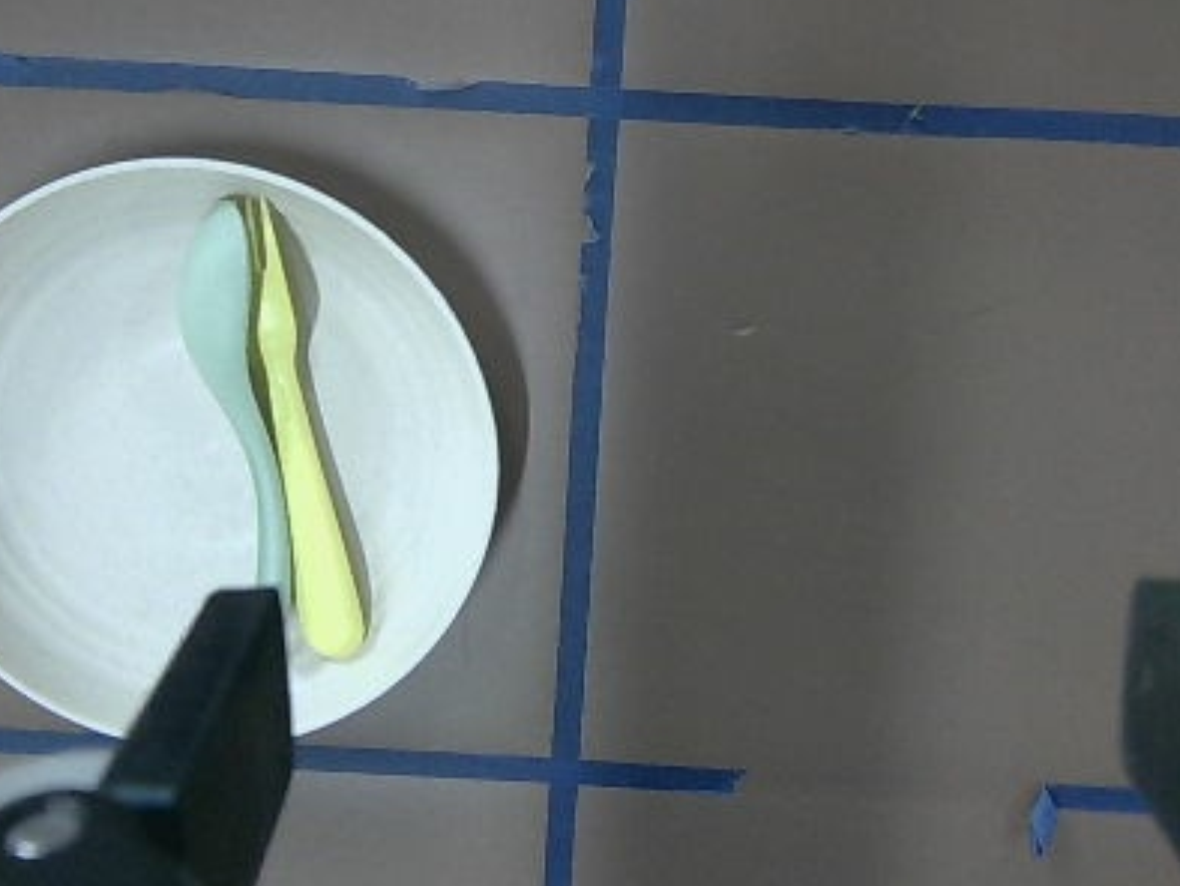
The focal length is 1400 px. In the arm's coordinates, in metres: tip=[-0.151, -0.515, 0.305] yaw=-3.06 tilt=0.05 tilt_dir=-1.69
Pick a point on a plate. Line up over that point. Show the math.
Plate: pixel (40, 465)
Where the gripper would land: (648, 257)
Gap right in the picture ≈ -0.209 m
Gap up in the picture ≈ -0.069 m
Picture right, in the arm's axes = (cos(yaw), sin(yaw)) = (cos(-3.06), sin(-3.06)) = (-0.997, -0.082)
Picture up, in the arm's axes = (-sin(yaw), cos(yaw)) = (0.082, -0.997)
Move = gap right · picture right + gap up · picture up = -0.209 · (-0.997, -0.082) + (-0.069) · (0.082, -0.997) = (0.203, 0.086) m
Target = tip + move = (-0.151, -0.515) + (0.203, 0.086) = (0.052, -0.429) m
Distance to move = √(0.203² + 0.086²) = 0.220 m
Lined up before moving (within 0.02 m)? 0.220 ≥ 0.02, so no
